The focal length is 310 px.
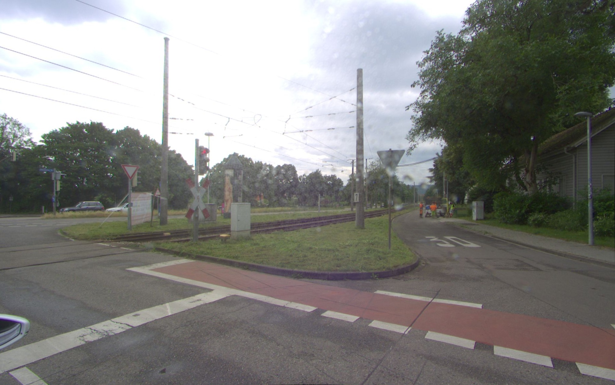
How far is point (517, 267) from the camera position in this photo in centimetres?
794

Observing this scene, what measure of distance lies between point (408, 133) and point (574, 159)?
10549 millimetres

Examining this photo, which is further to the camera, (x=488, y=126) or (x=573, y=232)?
(x=488, y=126)

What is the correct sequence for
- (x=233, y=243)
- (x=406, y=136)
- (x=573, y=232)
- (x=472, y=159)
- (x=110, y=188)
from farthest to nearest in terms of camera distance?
(x=110, y=188) → (x=406, y=136) → (x=472, y=159) → (x=573, y=232) → (x=233, y=243)

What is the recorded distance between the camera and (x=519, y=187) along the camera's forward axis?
68.3ft

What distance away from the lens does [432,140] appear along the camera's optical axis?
79.3ft

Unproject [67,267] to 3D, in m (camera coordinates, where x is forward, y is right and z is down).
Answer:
(7.27, -5.57, 1.52)

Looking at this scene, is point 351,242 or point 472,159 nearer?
point 351,242

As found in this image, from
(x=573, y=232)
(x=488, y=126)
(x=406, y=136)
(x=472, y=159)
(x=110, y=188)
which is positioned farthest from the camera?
(x=110, y=188)

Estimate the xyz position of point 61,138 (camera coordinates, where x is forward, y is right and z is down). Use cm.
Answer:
(4725, -3703, -863)

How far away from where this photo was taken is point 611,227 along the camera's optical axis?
1202 cm

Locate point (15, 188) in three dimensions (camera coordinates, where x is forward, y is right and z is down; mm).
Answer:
(46966, -43712, -1409)

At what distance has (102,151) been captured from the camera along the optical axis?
1927 inches

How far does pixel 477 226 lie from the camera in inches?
822

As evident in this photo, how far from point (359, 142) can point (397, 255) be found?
10.3m

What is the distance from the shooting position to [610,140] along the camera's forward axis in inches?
696

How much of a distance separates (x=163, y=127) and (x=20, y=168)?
45.2 metres

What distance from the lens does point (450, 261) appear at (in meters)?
8.90

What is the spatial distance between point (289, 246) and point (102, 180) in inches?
1920

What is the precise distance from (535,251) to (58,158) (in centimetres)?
6041

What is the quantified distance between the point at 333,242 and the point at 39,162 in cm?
5501

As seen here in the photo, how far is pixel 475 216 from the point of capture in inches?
1051
